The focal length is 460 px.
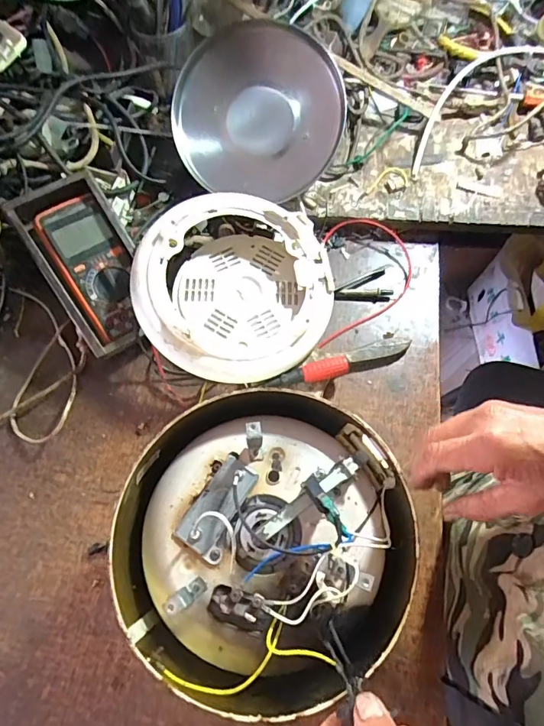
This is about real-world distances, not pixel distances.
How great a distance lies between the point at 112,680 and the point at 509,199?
0.736 m

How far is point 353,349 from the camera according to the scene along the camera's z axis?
22.04 inches

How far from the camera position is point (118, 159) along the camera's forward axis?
617mm

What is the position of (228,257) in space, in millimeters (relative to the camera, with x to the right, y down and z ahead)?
(-55, -135, 580)

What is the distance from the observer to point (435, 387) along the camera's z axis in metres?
0.564

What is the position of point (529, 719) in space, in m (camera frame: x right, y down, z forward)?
(0.170, 0.235, 0.301)

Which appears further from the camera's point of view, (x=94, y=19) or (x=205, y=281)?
(x=94, y=19)

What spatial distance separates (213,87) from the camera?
1.888ft

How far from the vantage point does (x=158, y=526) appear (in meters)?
0.383

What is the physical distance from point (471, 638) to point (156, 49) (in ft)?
2.594

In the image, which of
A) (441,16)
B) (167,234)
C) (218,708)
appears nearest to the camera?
(218,708)

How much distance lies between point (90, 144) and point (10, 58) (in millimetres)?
123

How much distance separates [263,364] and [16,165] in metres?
0.390

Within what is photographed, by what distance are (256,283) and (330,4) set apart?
50.5cm

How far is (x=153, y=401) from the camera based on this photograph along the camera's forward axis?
1.786 ft

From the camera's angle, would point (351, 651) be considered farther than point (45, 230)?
No

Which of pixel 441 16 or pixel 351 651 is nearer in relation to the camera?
pixel 351 651

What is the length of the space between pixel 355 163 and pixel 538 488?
19.05 inches

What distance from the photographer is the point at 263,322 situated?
55.3cm

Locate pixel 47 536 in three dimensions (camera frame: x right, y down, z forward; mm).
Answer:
(-244, 189, 497)

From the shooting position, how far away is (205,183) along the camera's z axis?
0.604 metres

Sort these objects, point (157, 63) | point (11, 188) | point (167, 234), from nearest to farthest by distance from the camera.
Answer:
point (167, 234)
point (11, 188)
point (157, 63)

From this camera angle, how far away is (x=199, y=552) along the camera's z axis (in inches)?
14.77
